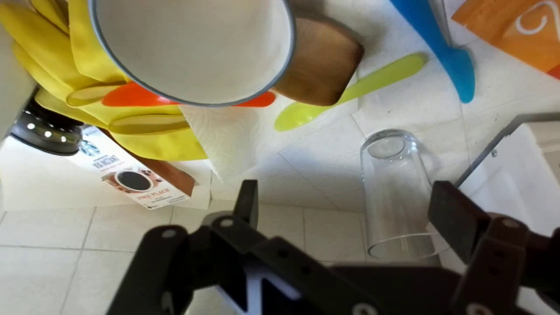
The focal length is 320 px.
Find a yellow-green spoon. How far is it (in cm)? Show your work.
Position in the image: (363, 89)
Endpoints: (274, 124), (427, 57)
Size in the image = sqrt((427 - 274)^2 + (124 - 57)^2) = 167 px
Real size: about 16.0 cm
Depth = focal length * real size / size in the image = 320 * 16.0 / 167 = 30.7 cm
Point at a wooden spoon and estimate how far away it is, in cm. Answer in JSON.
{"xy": [323, 61], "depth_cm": 26.6}
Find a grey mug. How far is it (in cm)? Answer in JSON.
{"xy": [192, 48], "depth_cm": 17.8}
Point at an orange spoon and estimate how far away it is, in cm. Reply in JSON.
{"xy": [136, 96], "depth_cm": 25.4}
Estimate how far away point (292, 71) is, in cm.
26.9
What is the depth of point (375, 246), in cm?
33.7
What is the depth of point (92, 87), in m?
0.254
